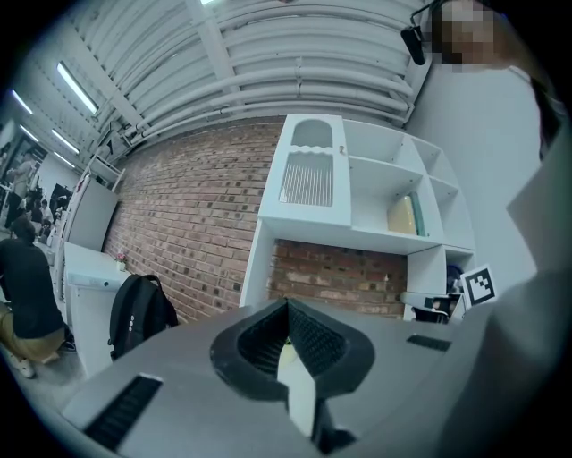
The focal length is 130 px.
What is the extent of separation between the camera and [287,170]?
0.511 meters

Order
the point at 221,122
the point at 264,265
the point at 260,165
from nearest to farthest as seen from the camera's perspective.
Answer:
the point at 264,265 → the point at 260,165 → the point at 221,122

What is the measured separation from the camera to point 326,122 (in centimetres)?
58.4

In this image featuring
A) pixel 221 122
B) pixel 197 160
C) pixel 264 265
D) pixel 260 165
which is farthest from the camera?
pixel 221 122

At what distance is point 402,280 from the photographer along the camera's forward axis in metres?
0.602

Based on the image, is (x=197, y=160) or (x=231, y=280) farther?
(x=197, y=160)

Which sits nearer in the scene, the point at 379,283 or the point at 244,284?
the point at 244,284

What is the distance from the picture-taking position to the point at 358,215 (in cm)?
67.4

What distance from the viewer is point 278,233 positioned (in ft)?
1.997

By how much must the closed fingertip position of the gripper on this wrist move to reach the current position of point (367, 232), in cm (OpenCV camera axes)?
(25.6, -4.3, 29.0)

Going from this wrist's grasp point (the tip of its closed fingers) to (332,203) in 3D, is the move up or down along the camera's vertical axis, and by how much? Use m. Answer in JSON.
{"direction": "up", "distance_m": 0.138}

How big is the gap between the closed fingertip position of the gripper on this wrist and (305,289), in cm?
61.4

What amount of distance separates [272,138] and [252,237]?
901 mm

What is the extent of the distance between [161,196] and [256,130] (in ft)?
3.793

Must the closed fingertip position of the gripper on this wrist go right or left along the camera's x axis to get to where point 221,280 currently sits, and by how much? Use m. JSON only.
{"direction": "left", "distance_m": 0.387}

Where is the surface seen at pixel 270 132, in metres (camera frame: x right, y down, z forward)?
(-0.147, -0.891, 1.092)

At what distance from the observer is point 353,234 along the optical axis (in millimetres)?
447

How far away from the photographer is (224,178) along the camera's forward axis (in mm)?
966

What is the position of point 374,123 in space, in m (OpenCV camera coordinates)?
(0.916, -1.100, 1.051)

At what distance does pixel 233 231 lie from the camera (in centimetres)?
80.8

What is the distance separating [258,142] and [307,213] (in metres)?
0.999

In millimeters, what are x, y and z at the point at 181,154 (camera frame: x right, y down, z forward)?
(-1212, -870, 1222)

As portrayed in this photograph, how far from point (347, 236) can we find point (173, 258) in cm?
110.2

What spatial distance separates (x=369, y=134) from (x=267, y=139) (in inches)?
32.11

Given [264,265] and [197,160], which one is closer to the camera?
[264,265]

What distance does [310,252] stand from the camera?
2.346 ft

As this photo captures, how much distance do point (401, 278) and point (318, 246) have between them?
20.81 inches
